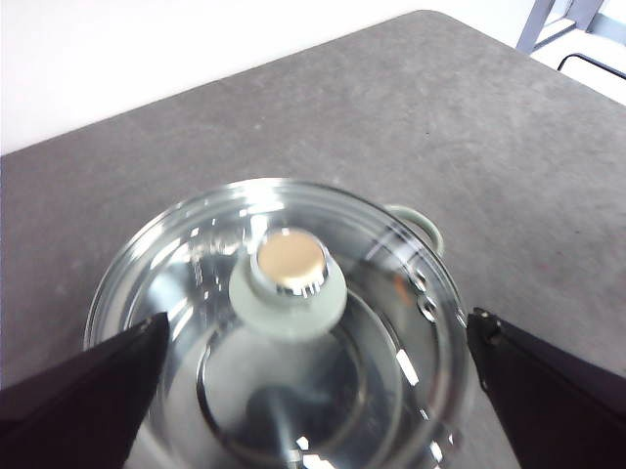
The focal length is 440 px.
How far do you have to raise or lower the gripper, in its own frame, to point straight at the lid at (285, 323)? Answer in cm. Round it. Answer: Down: 7 centimetres.
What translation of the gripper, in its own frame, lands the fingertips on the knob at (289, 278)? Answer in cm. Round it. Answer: Left: 2 centimetres, down: 4 centimetres and forward: 11 centimetres.
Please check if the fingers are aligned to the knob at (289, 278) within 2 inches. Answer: yes
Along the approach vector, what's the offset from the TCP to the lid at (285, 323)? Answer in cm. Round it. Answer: 11 centimetres.
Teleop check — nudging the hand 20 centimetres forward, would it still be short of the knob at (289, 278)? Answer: no
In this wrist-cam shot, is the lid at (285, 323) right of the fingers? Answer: no
